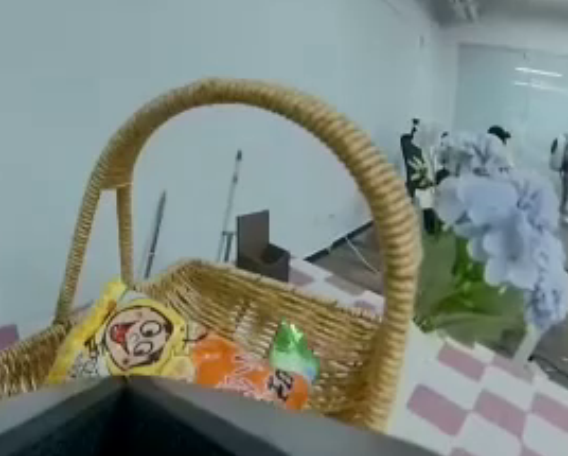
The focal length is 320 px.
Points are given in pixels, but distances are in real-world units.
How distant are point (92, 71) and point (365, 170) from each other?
3.404 ft

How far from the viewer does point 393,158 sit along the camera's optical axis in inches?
126.24

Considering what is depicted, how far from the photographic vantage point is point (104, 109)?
2.889 ft

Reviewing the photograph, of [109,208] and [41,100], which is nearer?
[41,100]

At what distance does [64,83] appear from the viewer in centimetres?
74.1

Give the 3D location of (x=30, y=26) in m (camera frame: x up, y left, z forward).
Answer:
(0.596, 0.651, 0.601)

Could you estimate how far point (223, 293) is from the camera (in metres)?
0.242

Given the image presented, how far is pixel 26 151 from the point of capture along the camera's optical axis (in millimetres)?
703

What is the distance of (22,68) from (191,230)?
94.6cm

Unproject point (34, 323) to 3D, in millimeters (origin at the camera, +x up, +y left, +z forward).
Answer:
(-160, 363, 375)

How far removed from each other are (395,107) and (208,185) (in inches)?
88.38

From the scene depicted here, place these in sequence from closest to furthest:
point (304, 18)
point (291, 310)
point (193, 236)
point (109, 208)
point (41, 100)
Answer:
point (291, 310), point (41, 100), point (109, 208), point (193, 236), point (304, 18)

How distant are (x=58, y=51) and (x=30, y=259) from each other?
0.696 meters

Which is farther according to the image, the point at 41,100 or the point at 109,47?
the point at 109,47

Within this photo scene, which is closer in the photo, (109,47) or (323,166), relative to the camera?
(109,47)

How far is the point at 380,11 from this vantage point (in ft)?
7.746

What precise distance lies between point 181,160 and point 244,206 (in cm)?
50.0

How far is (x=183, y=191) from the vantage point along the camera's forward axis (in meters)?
1.273

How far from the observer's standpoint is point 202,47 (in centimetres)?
113.3

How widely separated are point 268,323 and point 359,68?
7.805 ft

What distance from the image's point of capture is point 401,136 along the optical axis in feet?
8.803

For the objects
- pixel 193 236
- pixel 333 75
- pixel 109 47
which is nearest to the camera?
pixel 109 47

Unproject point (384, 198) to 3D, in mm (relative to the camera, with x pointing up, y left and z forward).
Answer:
(8, -29, 99)
